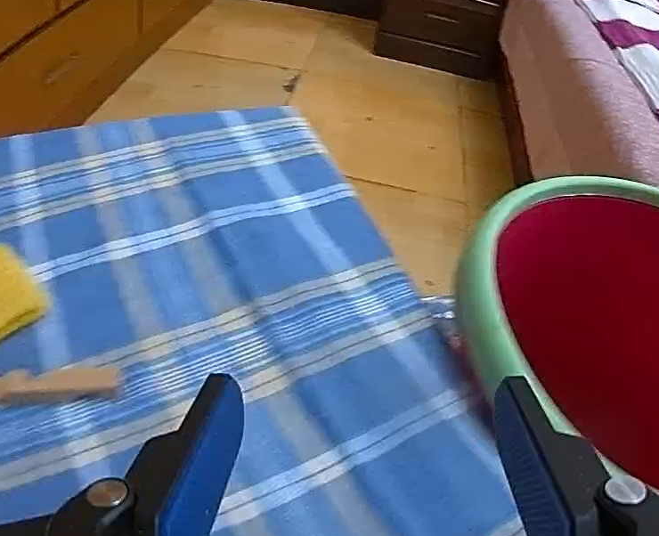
> Say the depth of the spot at pixel 446,30.
Measured from the camera, the spot at pixel 446,30 is 167.9 centimeters away.
> Tell me how far it is between the spot at pixel 496,61 and the spot at pixel 554,434.
The distance of the spot at pixel 496,61 from the spot at pixel 554,434 is about 186.6 centimeters.
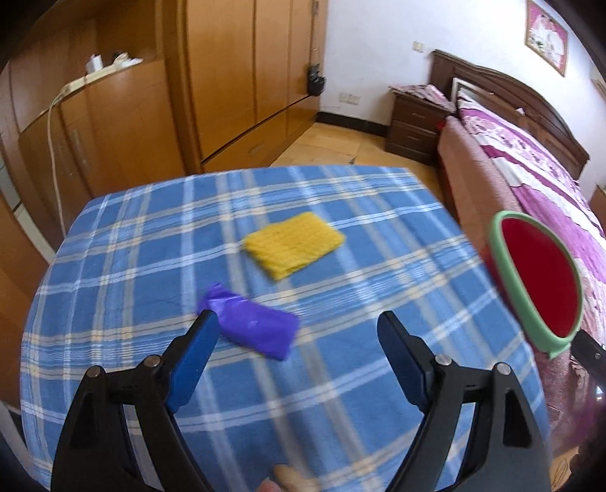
> Say the depth of the spot at pixel 458,287.
Measured from the camera, the spot at pixel 458,287 is 20.5 centimeters away.
> Tell me how far it is between the spot at pixel 458,287 and the spot at pixel 269,106.
The distance of the spot at pixel 458,287 from the spot at pixel 269,106 is about 118.4 centimeters.
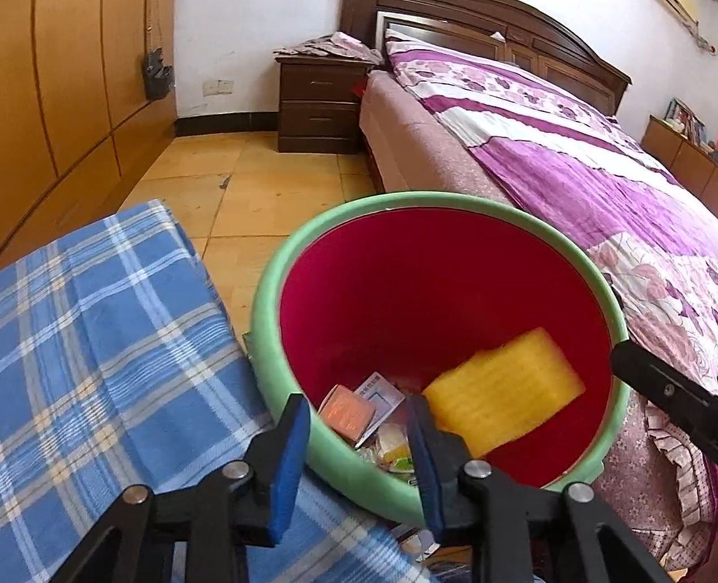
> Say the depth of the spot at pixel 335,169.
Measured from the camera, the spot at pixel 335,169 is 158.7 centimeters away.
> Tell me how far it is between the spot at pixel 114,355 and the spot at pixel 207,180.
The distance of the spot at pixel 114,355 from the spot at pixel 207,180 is about 147.1 centimeters.
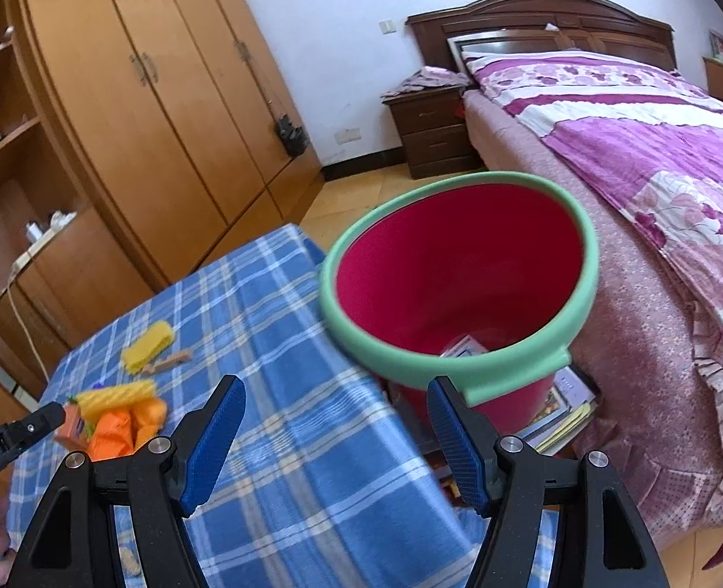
> Say the depth of the spot at pixel 438,131.
Measured from the camera, the spot at pixel 438,131 is 158.6 centimeters away.
> Tell me how far it is between the spot at pixel 160,322 and the spot at pixel 514,67.
The distance of the spot at pixel 160,322 from the spot at pixel 514,67 is about 183.1 centimeters.
